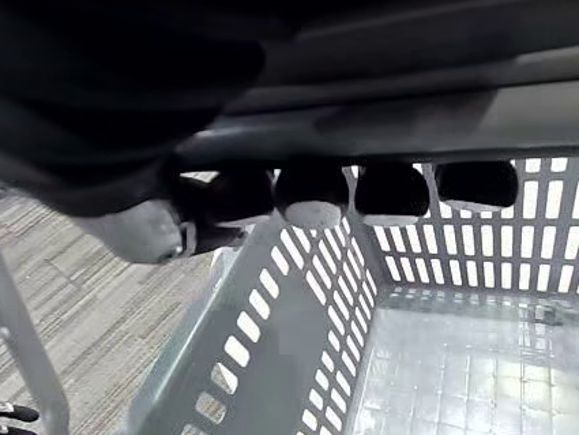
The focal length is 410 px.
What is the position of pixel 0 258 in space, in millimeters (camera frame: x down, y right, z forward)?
(9, -65, 97)

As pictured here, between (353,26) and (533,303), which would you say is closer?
(353,26)

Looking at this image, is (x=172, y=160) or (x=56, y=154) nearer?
(x=56, y=154)

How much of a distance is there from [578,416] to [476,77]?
291mm

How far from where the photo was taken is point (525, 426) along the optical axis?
26.4 centimetres

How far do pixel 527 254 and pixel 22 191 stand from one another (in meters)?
0.305

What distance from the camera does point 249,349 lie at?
0.699 feet

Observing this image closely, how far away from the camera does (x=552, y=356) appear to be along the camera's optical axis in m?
0.296

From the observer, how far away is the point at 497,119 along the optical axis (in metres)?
0.066

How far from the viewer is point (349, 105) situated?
0.252ft

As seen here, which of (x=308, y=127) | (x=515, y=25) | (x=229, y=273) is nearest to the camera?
(x=515, y=25)

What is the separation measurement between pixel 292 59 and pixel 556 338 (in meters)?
0.327

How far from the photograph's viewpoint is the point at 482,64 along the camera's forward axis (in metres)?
0.064

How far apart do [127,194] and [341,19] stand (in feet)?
0.158

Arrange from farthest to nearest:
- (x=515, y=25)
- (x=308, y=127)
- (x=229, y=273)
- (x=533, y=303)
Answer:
(x=533, y=303), (x=229, y=273), (x=308, y=127), (x=515, y=25)

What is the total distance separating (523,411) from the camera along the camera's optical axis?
27.1 centimetres

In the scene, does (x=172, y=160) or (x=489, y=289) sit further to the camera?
(x=489, y=289)

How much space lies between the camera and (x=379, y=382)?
1.014ft

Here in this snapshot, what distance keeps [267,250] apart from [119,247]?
0.135 m

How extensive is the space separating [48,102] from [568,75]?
75 millimetres

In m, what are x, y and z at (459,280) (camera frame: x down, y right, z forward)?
(0.051, 0.139, 0.328)

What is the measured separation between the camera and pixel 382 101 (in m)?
0.074

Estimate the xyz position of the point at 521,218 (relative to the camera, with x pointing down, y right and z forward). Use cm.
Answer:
(0.1, 15.4, 26.6)
